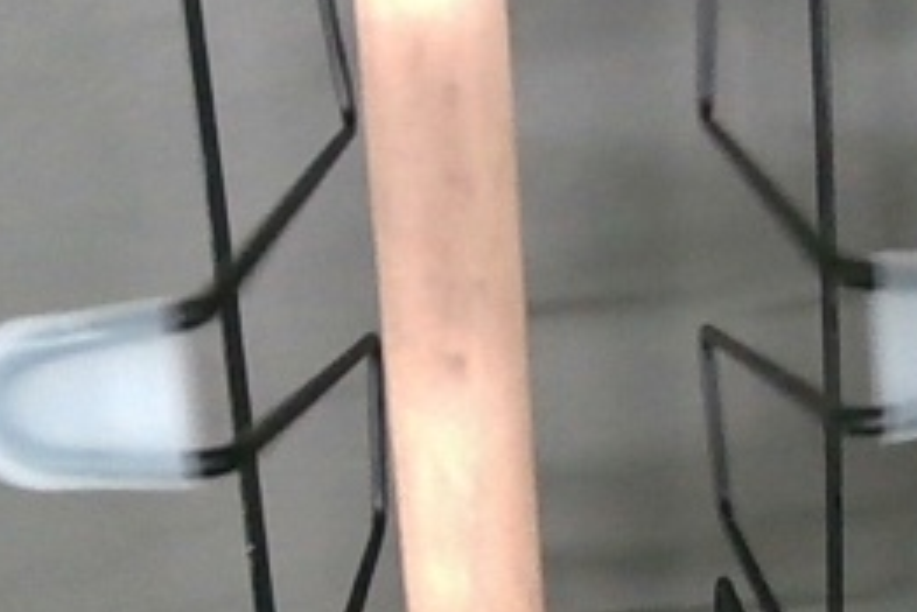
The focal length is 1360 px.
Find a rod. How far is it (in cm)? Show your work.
Pixel: (432, 180)
Edges: (384, 320), (523, 310)
Size in pixels = √((523 − 384)² + (320 − 310)²) = 139 px
Actual size ≈ 1.3 cm
Depth = focal length × actual size / size in pixels = 1360 × 1.3 / 139 = 12.7 cm
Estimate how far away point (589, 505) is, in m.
0.365
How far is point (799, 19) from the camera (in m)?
0.328
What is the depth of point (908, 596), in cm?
36.8
